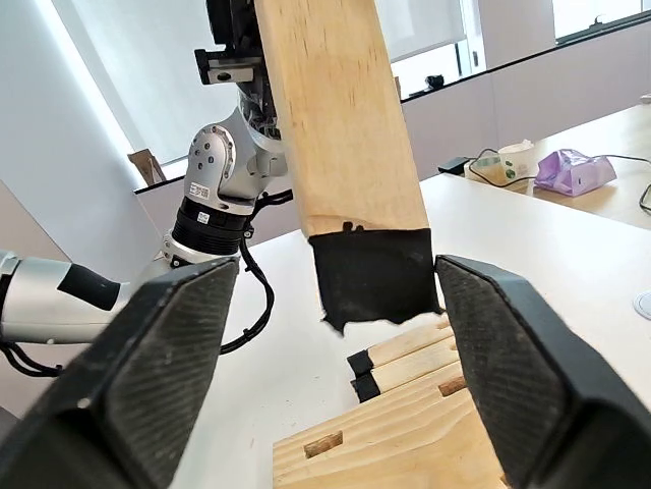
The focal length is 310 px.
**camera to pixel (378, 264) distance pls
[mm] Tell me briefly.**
Seen from the camera, pixel (378, 264) lies at a depth of 106 millimetres.

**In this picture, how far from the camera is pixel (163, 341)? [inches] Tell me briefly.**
Seen from the camera, pixel (163, 341) lies at a depth of 2.4 inches.

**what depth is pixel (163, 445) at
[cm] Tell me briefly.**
Pixel (163, 445) lies at roughly 6.2 centimetres from the camera.

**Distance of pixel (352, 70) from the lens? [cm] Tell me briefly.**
In camera coordinates, pixel (352, 70) has a depth of 10.9 centimetres.

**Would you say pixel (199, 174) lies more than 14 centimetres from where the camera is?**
yes

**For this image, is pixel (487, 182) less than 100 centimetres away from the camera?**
yes

